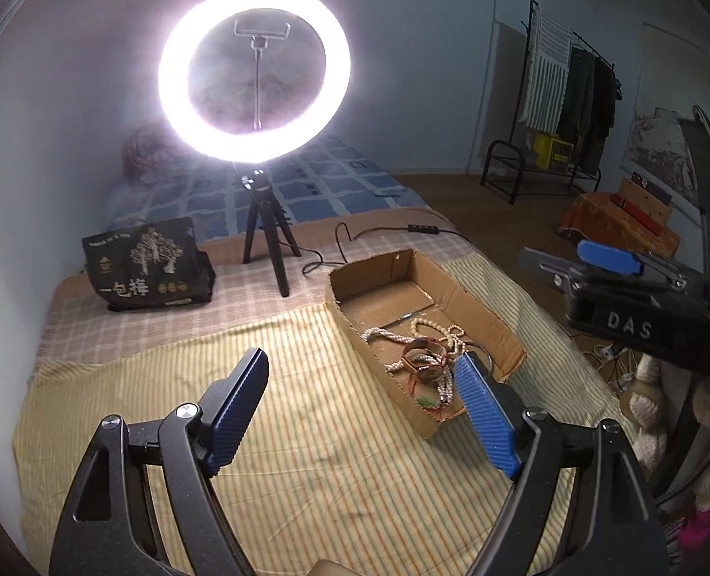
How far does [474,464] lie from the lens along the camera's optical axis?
10.62 inches

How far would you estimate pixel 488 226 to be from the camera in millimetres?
1428

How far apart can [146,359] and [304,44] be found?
49.5 centimetres

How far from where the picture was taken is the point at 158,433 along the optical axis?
6.4 cm

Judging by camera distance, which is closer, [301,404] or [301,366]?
[301,404]

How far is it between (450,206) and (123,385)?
165.9 cm

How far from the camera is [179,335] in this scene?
15.06 inches

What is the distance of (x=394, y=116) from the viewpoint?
160.7 cm

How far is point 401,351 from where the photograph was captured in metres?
0.390

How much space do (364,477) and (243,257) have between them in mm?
449

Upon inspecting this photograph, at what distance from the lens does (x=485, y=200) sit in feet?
5.581

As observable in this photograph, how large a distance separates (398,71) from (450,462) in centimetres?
189.1

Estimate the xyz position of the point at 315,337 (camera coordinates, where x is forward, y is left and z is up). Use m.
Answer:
(0.404, 0.055, -0.070)

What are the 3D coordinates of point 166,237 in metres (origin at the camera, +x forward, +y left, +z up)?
(0.371, 0.289, 0.074)

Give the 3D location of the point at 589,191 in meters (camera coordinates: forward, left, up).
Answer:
(2.261, -2.567, 1.033)

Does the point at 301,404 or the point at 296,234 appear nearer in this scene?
the point at 301,404

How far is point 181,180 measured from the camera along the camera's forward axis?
0.904 metres

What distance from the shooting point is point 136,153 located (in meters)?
0.780

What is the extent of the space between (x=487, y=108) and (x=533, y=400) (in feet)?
7.226

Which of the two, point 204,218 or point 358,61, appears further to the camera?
point 358,61

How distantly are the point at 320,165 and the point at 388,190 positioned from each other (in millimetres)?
341

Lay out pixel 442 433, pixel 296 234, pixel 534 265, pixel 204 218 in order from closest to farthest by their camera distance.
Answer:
pixel 534 265, pixel 442 433, pixel 296 234, pixel 204 218

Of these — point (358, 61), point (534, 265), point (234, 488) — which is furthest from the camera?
point (358, 61)
